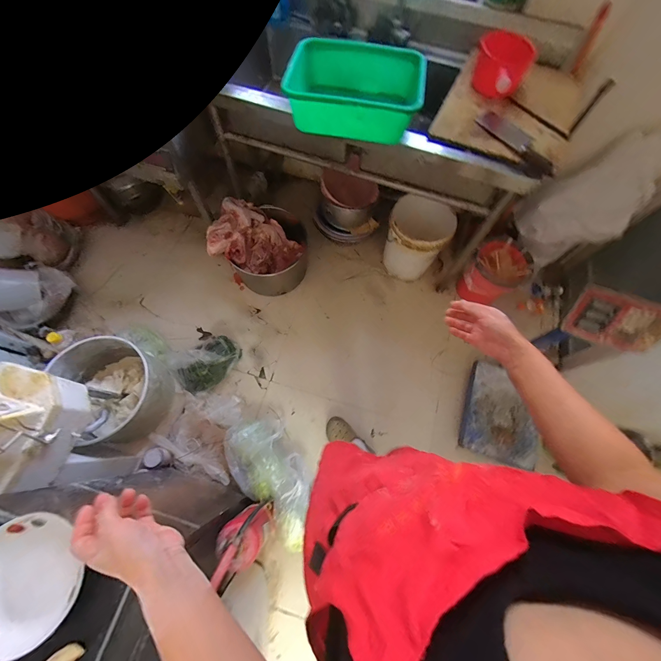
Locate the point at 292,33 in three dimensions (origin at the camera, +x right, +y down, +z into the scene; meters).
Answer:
(-0.150, -1.161, 1.136)

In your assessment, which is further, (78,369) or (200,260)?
(200,260)

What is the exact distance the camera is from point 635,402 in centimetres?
120.0

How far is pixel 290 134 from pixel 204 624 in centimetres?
129.2

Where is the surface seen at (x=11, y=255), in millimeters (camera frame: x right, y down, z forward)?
(-1514, -354, 1379)

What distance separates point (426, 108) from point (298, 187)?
96.4 cm

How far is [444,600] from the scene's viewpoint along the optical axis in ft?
0.571

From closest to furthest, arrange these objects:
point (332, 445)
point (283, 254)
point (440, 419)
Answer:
point (332, 445)
point (440, 419)
point (283, 254)

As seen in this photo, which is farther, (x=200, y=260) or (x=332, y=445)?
(x=200, y=260)

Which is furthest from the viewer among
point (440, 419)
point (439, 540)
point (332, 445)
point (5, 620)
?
point (440, 419)

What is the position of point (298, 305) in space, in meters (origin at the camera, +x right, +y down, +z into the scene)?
(-0.167, -0.130, 1.522)

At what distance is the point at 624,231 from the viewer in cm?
120.6

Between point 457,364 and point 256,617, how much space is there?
117.2cm

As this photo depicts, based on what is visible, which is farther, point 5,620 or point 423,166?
point 423,166

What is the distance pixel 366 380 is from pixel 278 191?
4.469 feet

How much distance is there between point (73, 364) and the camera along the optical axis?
1.073 metres

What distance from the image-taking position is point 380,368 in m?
1.411

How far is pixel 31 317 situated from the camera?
1316 mm

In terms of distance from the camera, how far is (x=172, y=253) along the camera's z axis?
1.600 m

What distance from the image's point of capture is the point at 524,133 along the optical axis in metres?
0.853

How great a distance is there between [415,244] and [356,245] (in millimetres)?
428

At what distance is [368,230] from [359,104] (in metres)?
0.725

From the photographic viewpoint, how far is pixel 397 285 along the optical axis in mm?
1568
